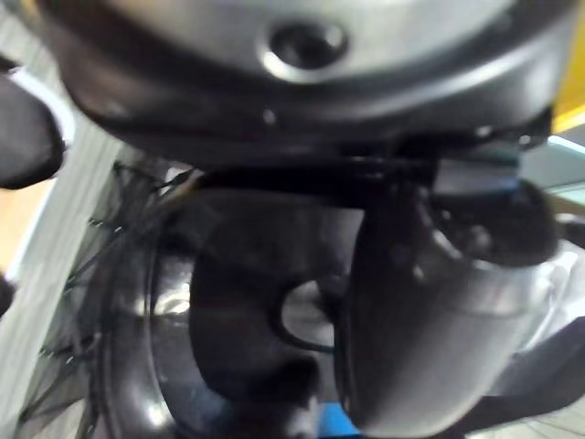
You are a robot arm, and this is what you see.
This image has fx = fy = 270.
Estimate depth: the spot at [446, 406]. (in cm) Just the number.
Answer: 6.1
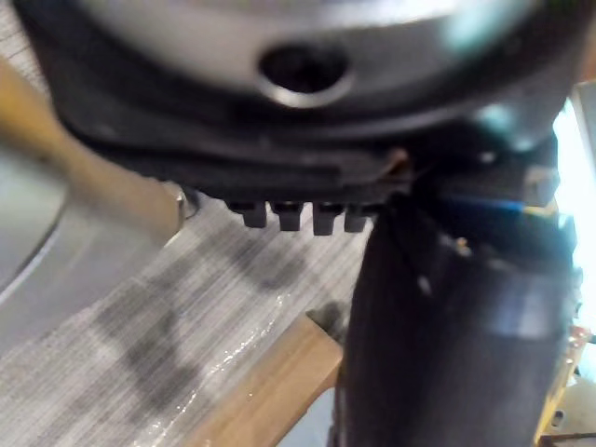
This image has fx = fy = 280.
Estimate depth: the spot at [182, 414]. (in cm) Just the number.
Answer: 66.3
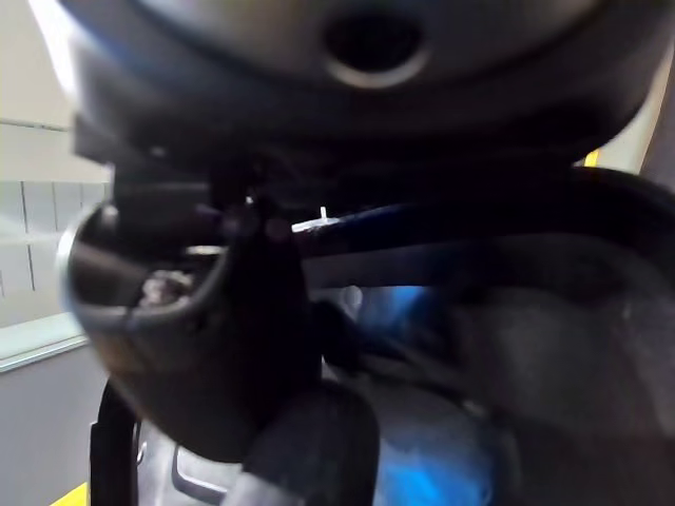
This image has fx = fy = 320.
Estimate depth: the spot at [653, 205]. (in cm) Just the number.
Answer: 6.2
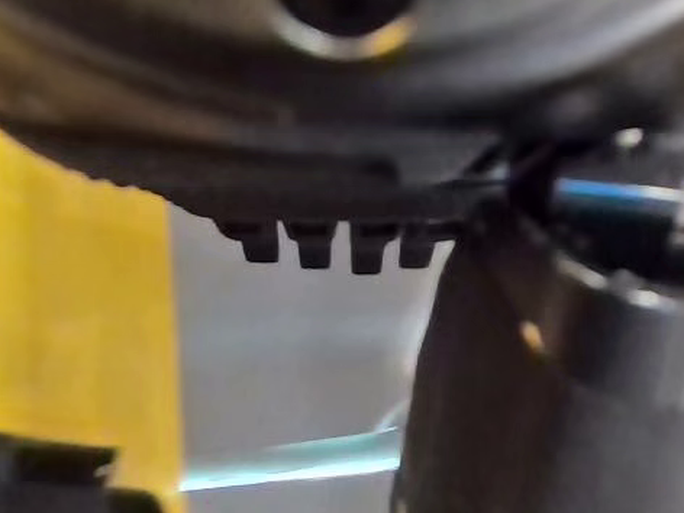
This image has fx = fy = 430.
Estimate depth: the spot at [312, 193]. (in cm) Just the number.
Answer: 6.5
